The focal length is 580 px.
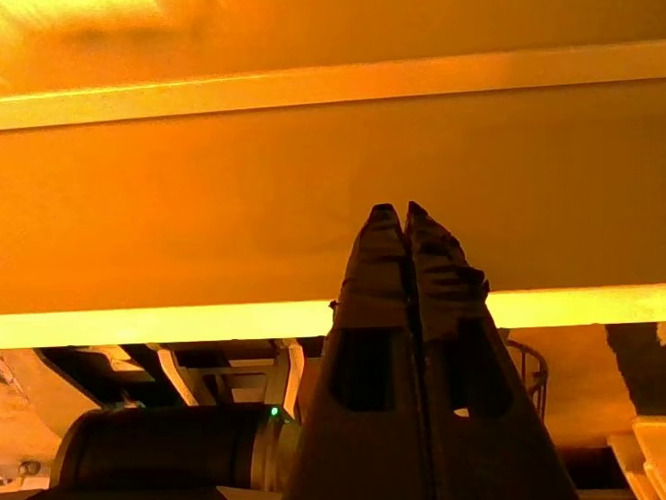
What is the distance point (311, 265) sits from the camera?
0.413ft

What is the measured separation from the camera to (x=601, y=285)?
0.396 feet

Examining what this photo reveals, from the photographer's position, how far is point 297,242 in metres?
0.131

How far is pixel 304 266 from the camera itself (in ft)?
0.413

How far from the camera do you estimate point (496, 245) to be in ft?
0.414

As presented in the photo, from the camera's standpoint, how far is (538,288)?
119mm

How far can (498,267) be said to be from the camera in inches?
4.82
